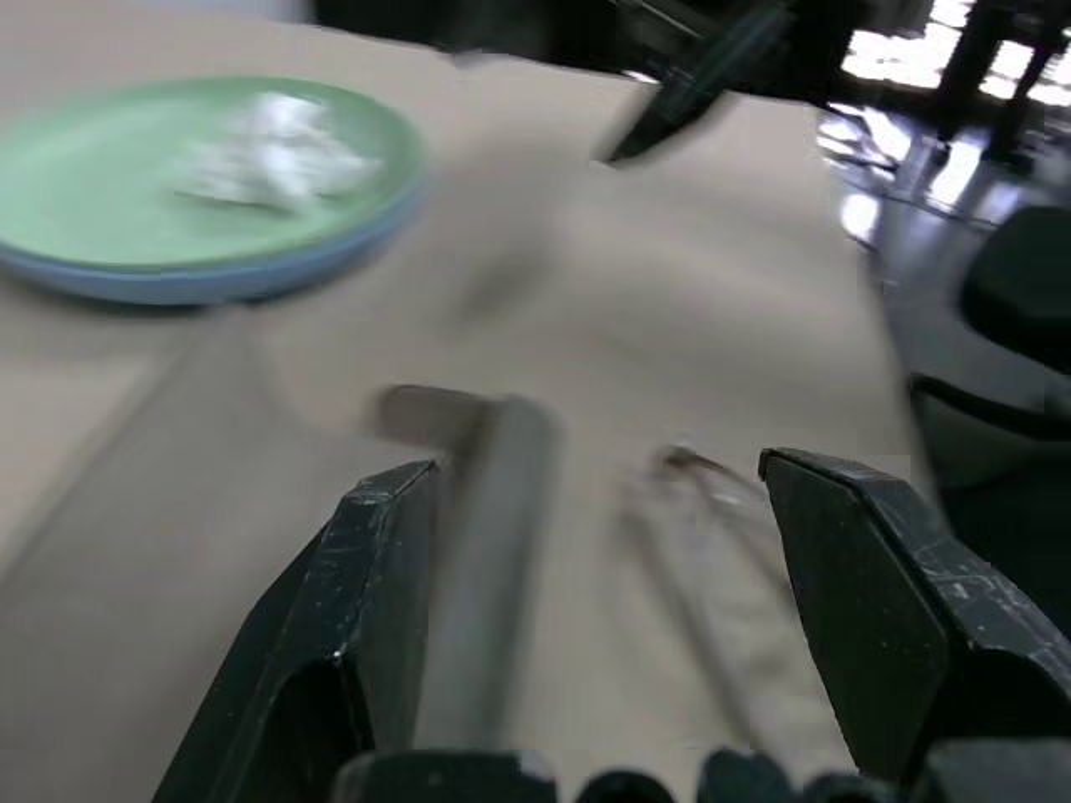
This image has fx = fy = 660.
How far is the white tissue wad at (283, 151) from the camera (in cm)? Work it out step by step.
True size: about 8.5 cm
Opposite edges: (209, 142), (378, 163)
Apparent size = sqrt((378 - 209)^2 + (163 - 142)^2) = 170 px
Depth = focal length * true size / apparent size = 660 * 8.5 / 170 = 33.0 cm
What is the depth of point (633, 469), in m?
0.21
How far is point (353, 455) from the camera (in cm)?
19.9
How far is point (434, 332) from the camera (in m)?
0.25
